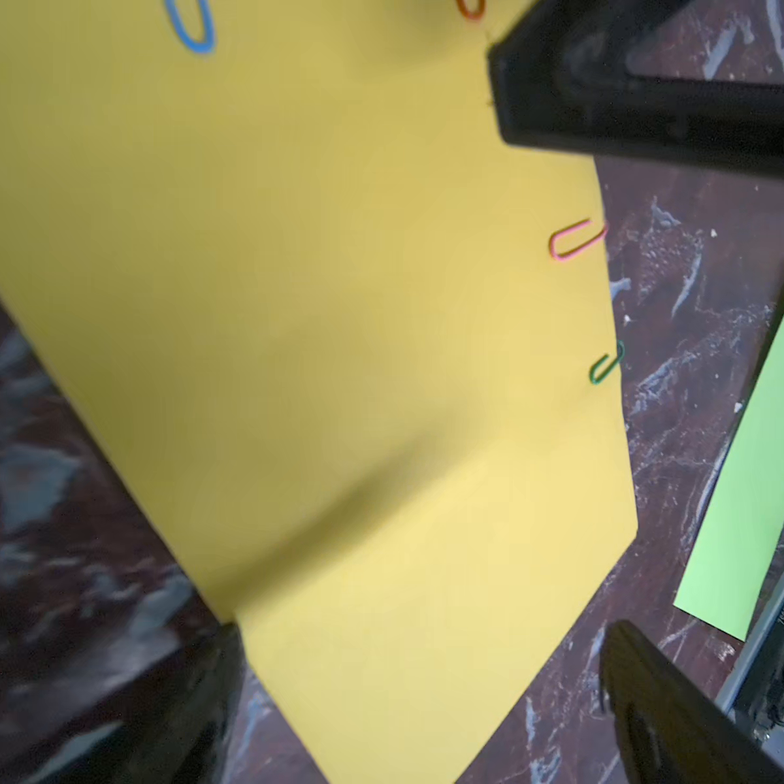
- Pulling the pink paperclip located at 577,239 toward the side edge of the photo it's farthest from: right or left?
- Left.
- From the camera's view, which way, right or left, would the green paperclip located at 607,363 need to slide to meet the gripper?
- Left.
